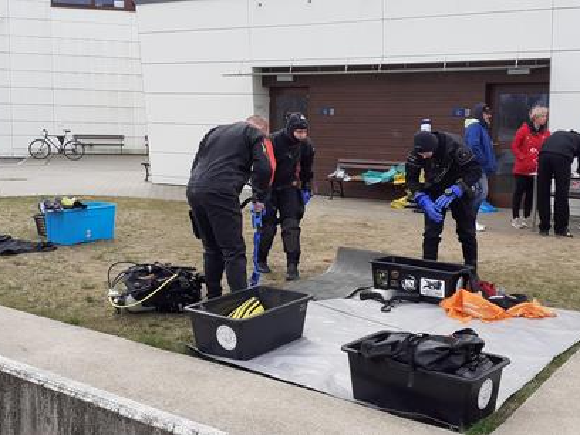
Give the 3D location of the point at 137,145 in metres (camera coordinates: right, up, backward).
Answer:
(-5.12, 2.41, -26.16)

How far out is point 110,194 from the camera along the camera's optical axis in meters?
14.8

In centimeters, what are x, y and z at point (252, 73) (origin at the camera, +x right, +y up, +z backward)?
(-71, 273, -1468)

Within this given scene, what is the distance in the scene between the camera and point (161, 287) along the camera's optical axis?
6.13m

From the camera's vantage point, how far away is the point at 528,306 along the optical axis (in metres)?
5.98

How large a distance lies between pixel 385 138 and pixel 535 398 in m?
9.87

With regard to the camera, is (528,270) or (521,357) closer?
(521,357)

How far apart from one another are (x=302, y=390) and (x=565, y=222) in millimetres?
6841

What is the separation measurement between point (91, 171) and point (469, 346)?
1745 cm

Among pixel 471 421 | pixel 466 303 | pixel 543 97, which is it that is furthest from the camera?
pixel 543 97

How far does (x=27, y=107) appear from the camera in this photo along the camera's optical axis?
2416cm

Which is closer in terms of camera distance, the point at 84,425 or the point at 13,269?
the point at 84,425

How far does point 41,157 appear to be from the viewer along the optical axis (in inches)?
955

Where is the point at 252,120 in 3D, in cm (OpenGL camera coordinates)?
(-30, 79, -627)

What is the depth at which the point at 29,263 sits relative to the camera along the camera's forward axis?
822 cm

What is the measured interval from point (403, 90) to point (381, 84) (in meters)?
0.44

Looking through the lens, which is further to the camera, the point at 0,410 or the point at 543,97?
the point at 543,97

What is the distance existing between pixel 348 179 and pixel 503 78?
3.18 meters

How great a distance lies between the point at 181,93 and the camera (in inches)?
626

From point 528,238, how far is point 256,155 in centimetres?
517

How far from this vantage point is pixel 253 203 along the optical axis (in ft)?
22.0

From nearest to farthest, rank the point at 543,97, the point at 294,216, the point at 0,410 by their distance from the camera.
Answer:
the point at 0,410 < the point at 294,216 < the point at 543,97

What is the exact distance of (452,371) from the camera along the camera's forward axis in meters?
3.84
